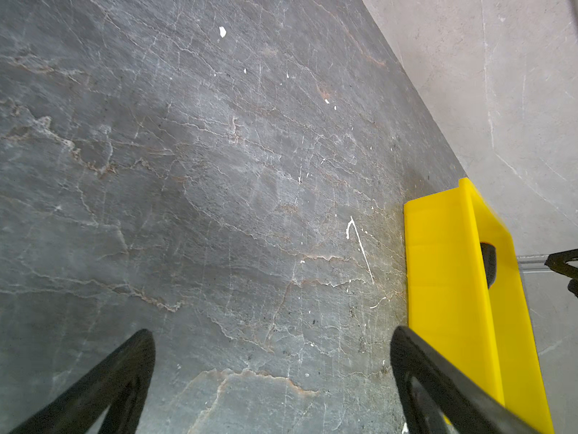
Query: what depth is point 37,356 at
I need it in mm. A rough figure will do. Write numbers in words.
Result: ninety-seven millimetres
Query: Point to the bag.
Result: bag not found
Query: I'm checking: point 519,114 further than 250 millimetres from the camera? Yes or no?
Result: yes
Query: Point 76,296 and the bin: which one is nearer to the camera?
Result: point 76,296
